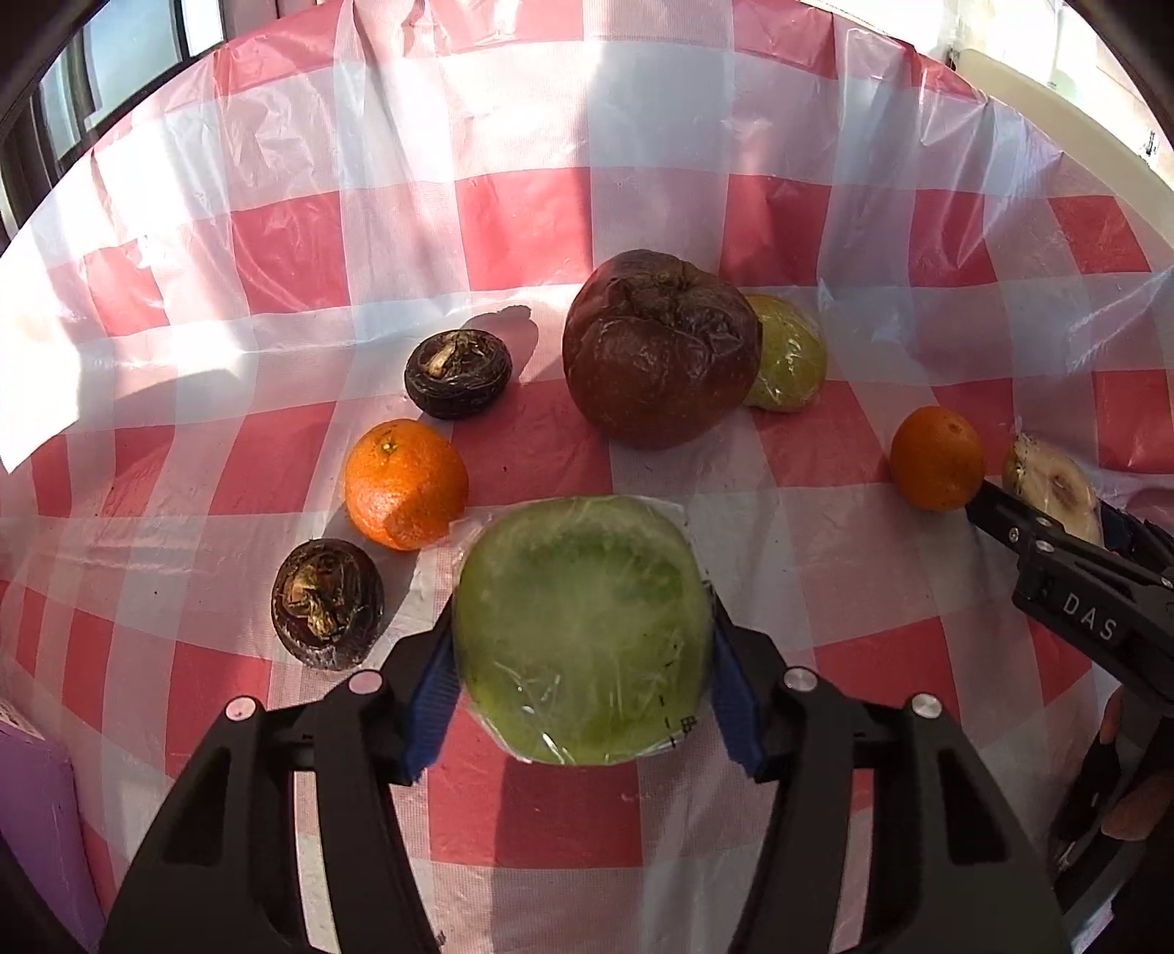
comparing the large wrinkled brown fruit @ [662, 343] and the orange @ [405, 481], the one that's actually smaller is the orange.
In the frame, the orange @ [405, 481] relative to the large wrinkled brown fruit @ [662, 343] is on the left.
